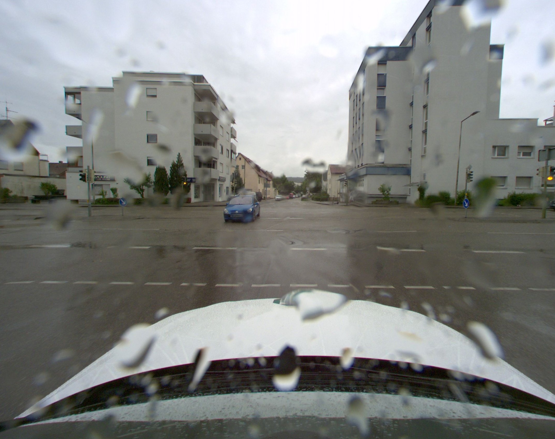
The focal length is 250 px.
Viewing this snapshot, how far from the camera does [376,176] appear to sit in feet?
104

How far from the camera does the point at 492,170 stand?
25.7m

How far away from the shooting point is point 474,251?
7532 millimetres

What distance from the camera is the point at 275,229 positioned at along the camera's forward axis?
12.2m

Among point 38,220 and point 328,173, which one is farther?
point 328,173

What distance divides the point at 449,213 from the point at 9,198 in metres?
41.8

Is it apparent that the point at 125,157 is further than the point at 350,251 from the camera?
Yes

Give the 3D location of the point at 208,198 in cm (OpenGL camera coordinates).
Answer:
(-977, 295, -3638)

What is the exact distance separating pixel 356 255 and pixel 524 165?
102ft

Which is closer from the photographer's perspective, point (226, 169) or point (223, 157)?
point (223, 157)

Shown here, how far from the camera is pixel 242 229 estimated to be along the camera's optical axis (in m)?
12.1

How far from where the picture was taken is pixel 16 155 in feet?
120

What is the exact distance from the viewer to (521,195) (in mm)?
22330

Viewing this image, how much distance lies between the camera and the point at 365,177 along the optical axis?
32781 mm

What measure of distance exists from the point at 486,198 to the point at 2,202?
4928 centimetres

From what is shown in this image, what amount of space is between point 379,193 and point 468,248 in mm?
25514

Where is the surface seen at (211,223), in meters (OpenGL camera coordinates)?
(-3.69, -0.17, -14.50)

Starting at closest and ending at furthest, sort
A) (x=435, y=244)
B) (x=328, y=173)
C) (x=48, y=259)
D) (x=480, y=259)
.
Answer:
(x=480, y=259), (x=48, y=259), (x=435, y=244), (x=328, y=173)

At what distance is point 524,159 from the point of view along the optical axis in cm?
2526

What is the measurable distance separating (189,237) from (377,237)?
294 inches

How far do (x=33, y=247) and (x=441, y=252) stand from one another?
13306mm

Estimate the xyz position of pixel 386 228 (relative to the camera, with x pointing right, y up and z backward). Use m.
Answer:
(5.23, -0.42, -11.87)

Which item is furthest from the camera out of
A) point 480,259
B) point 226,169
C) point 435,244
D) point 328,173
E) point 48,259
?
point 328,173
